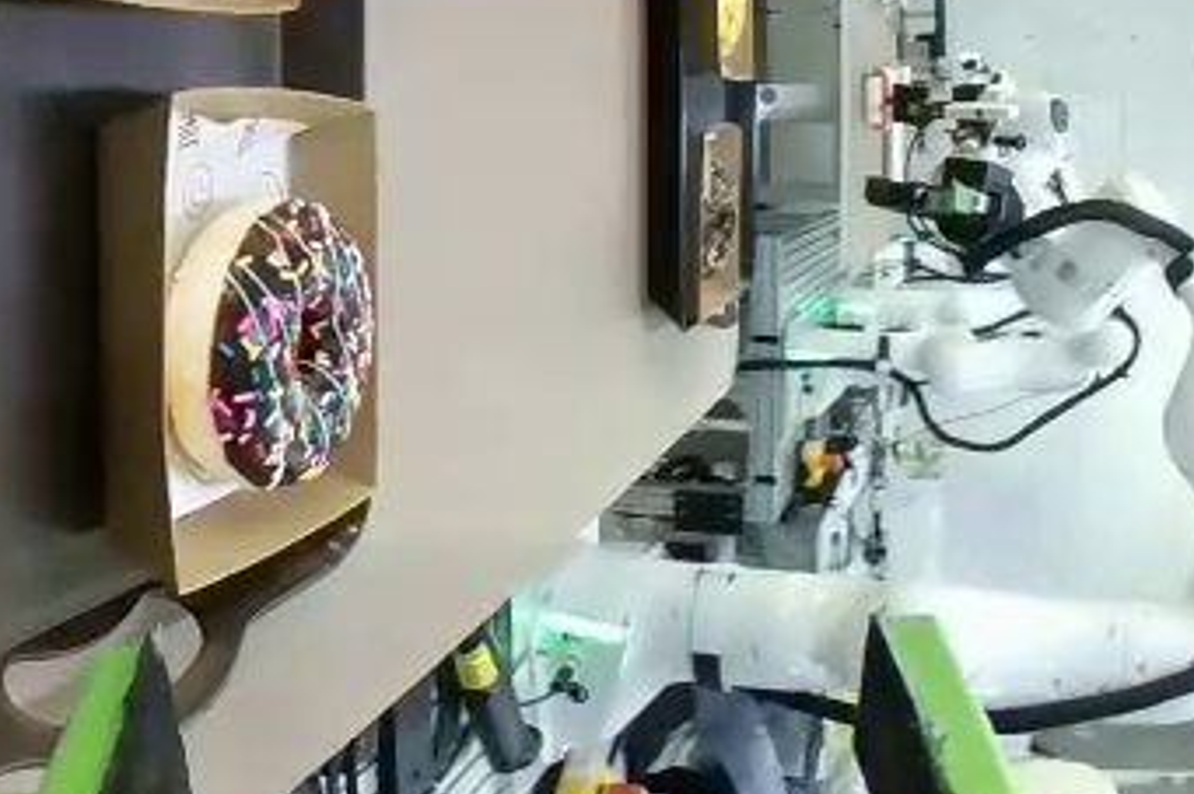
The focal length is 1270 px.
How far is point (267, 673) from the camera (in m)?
0.458
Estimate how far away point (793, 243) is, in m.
2.864
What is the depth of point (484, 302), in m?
0.644
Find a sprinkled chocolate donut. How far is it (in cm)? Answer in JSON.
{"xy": [292, 320], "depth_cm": 39.4}
